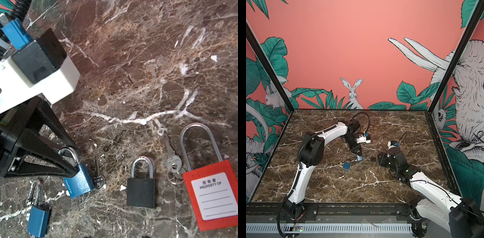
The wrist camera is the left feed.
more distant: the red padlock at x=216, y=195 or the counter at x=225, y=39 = counter
